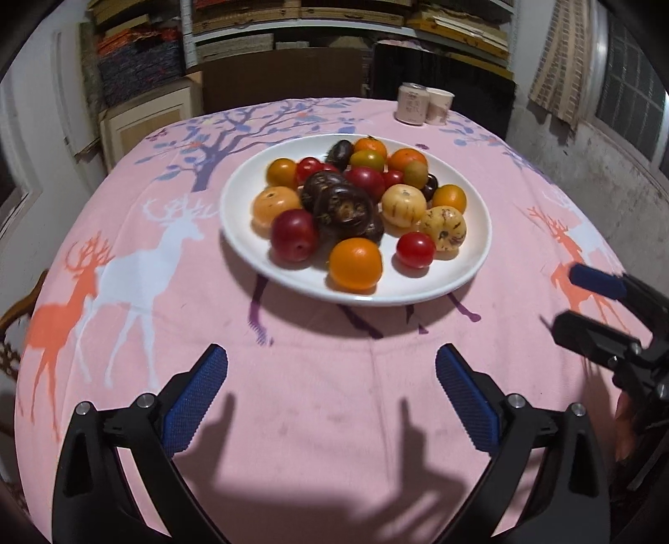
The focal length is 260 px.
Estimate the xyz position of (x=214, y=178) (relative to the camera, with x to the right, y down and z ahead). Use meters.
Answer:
(-0.153, -0.127, 0.297)

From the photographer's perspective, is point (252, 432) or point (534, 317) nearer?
point (252, 432)

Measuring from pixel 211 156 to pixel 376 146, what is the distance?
25.2cm

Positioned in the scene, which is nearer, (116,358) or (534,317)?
(116,358)

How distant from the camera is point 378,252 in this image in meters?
0.175

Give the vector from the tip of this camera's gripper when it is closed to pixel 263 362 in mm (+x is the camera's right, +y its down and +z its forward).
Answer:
(-44, 22, 27)

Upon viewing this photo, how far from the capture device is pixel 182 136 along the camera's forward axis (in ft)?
1.362

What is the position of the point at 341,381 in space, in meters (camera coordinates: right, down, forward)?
(0.007, 0.066, 0.152)

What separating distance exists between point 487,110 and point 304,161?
1667 millimetres

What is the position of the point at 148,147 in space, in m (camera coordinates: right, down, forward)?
(-0.389, -0.273, 0.396)

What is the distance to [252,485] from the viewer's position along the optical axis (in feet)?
0.345

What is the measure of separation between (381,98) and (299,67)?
0.454 meters

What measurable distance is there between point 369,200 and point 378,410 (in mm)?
140

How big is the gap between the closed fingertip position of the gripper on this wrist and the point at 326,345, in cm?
3.9

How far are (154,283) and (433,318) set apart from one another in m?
0.234

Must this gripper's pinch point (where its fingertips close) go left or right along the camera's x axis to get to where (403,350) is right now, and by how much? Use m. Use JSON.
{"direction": "right", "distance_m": 0.050}

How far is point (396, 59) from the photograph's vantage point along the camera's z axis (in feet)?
3.056

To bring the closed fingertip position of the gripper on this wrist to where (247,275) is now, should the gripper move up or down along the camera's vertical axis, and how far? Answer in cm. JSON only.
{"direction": "up", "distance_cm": 3.5}

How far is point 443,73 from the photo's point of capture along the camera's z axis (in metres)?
0.976

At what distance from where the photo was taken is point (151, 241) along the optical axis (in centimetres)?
21.4

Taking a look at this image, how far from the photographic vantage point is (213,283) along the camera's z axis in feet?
0.634

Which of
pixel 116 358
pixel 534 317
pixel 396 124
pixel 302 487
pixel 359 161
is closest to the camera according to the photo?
pixel 302 487

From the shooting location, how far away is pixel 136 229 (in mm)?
222

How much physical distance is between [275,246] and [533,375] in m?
0.227

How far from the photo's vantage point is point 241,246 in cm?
17.3

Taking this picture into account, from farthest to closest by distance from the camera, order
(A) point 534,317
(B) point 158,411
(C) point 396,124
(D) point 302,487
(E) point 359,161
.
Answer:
(C) point 396,124 > (E) point 359,161 > (A) point 534,317 > (D) point 302,487 > (B) point 158,411

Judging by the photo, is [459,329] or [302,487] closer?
[302,487]
